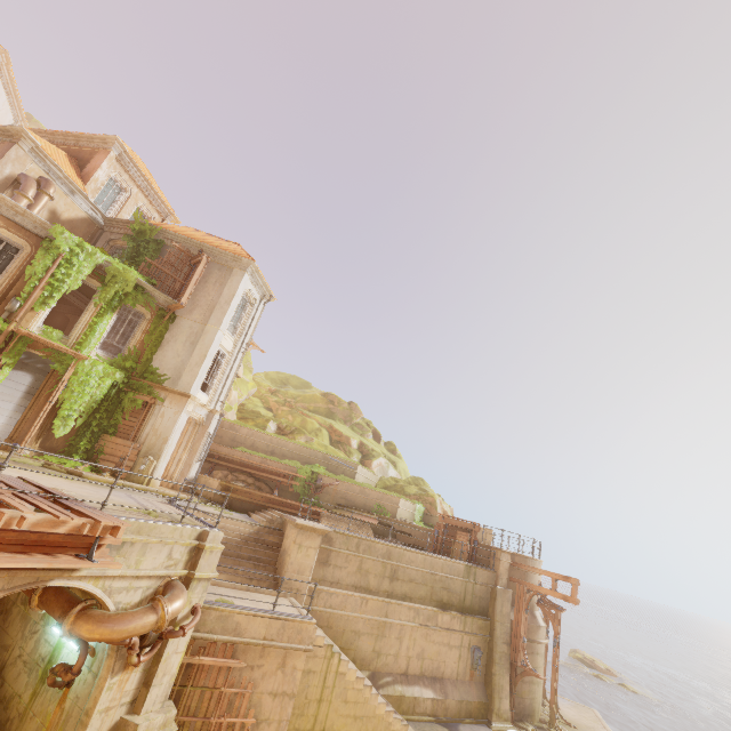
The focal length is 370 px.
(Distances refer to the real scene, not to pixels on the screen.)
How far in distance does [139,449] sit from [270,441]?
8357 millimetres

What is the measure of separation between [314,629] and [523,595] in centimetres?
1192

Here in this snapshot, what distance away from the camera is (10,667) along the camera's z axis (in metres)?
9.35

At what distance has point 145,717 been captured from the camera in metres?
8.41

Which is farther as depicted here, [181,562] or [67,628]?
[181,562]

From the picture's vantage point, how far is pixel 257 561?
1405 centimetres

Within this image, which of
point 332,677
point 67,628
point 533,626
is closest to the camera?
point 67,628

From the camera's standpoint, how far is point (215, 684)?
9.92 m

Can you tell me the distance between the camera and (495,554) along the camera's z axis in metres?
19.1

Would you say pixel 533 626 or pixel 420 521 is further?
pixel 420 521

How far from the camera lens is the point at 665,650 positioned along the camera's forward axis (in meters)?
76.8

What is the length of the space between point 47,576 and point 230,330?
643 inches

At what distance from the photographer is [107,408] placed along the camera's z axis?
17.0 metres

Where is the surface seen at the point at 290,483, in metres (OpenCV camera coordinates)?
(-4.62, 7.30, 22.58)

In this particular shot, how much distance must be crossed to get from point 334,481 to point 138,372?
12.7m

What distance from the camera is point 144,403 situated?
17953mm

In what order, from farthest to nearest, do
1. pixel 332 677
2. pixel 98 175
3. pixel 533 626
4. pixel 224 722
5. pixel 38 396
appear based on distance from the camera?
pixel 98 175
pixel 533 626
pixel 38 396
pixel 332 677
pixel 224 722

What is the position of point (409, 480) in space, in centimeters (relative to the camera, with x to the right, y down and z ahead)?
(396, 1033, 3291)

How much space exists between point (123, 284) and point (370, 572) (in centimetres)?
1756

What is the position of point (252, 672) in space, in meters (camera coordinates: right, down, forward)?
(-3.20, 8.72, 10.40)

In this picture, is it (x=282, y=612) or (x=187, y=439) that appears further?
(x=187, y=439)

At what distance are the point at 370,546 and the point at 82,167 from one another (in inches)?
995

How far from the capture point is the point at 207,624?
33.3ft
